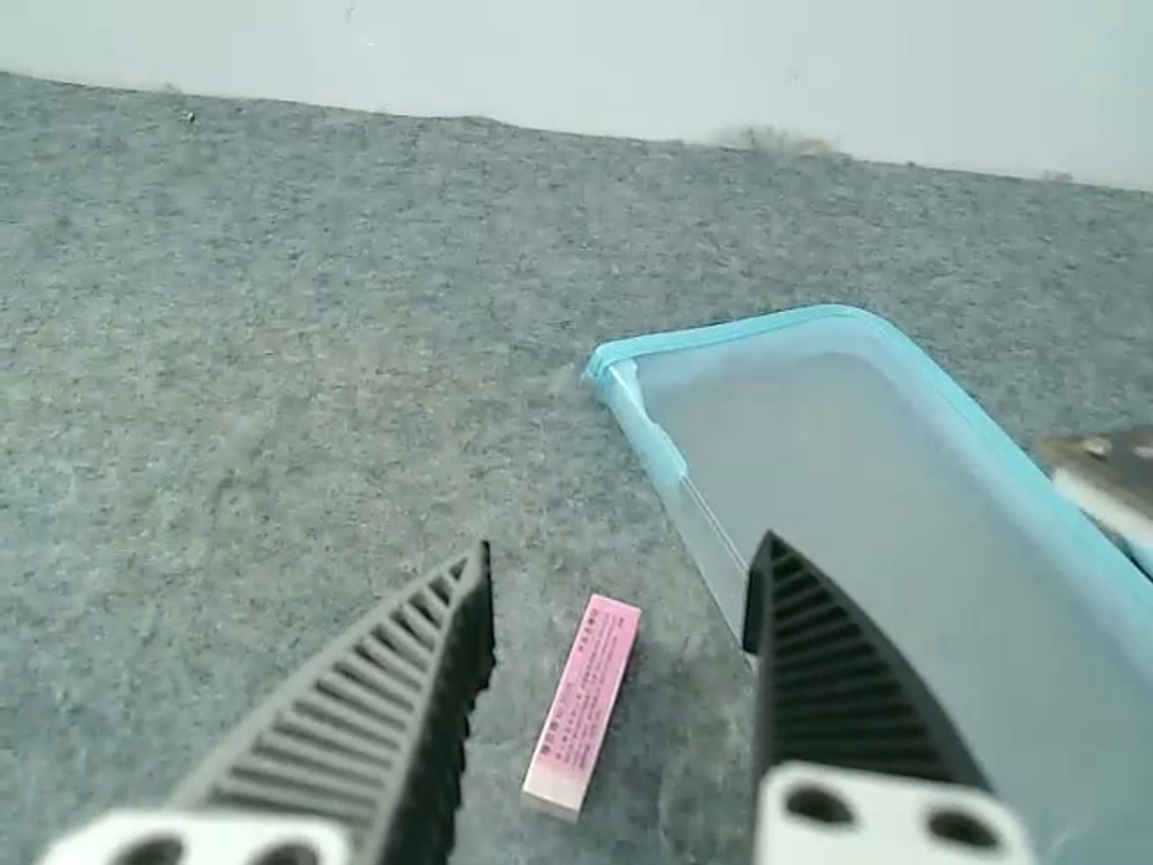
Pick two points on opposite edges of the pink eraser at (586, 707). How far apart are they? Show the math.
Actual size ≈ 1.5 cm
Endpoints: (555, 697), (611, 716)
Apparent size = √((611 − 555)² + (716 − 697)²) = 59 px
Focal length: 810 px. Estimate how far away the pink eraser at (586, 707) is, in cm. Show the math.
Distance = focal length × actual size / apparent size = 810 × 1.5 / 59 = 20.6 cm
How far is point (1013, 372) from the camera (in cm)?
30.1
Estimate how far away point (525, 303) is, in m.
0.313
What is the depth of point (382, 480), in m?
0.264
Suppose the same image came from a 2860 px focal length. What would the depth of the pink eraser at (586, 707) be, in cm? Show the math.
Distance = focal length × actual size / apparent size = 2860 × 1.5 / 59 = 72.7 cm
